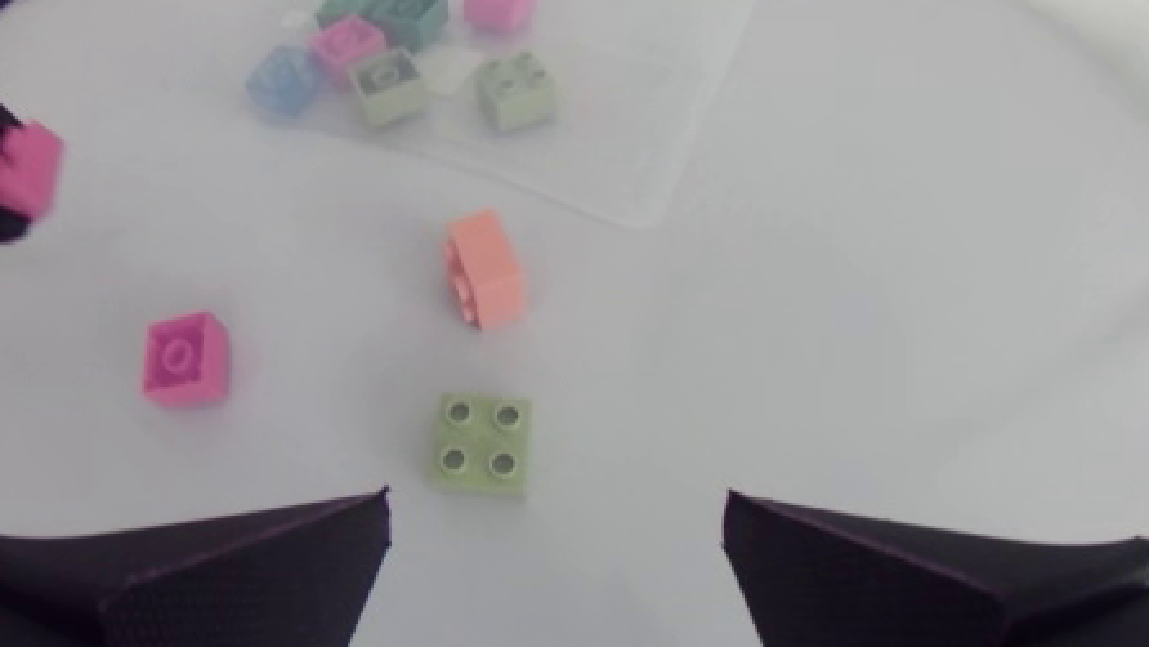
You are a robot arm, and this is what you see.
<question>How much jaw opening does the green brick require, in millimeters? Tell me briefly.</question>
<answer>About 30 mm across.</answer>
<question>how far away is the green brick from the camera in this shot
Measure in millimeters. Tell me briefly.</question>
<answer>It's roughly 188 mm from the lens.</answer>
